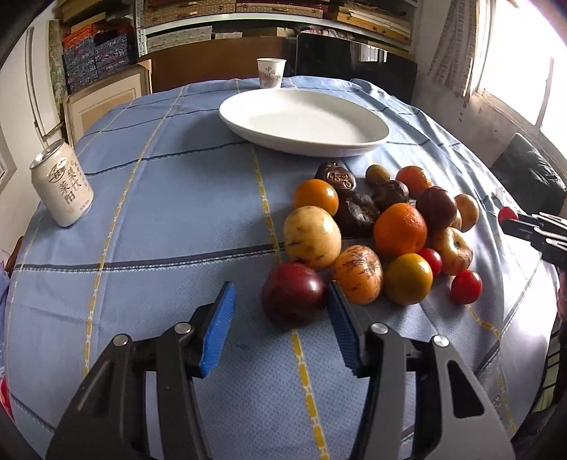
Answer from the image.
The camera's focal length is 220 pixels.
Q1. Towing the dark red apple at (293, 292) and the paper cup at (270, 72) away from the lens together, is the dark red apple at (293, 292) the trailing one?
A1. yes

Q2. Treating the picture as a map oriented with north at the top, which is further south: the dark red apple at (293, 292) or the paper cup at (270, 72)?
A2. the dark red apple

